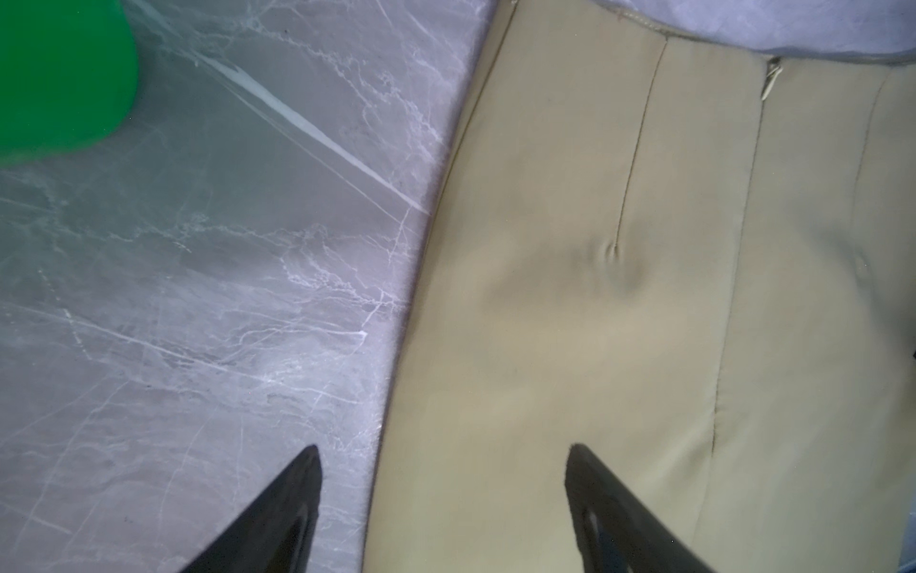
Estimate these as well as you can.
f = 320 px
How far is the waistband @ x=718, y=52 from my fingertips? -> approximately 23.5 centimeters
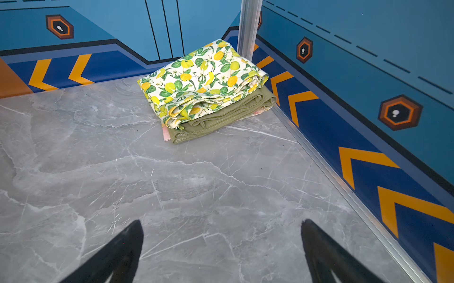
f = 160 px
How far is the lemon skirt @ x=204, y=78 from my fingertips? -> approximately 30.3 centimeters
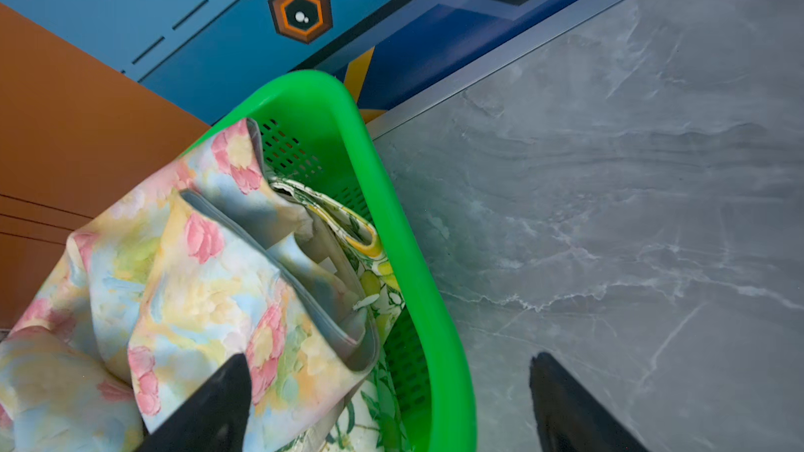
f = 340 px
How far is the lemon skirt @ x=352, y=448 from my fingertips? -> approximately 9.3 centimeters
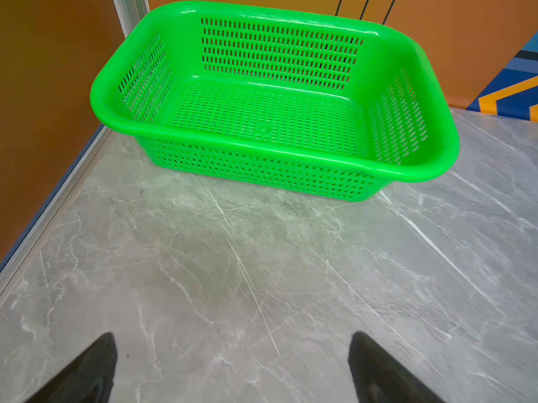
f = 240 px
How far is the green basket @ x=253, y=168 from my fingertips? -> approximately 19.9 centimeters
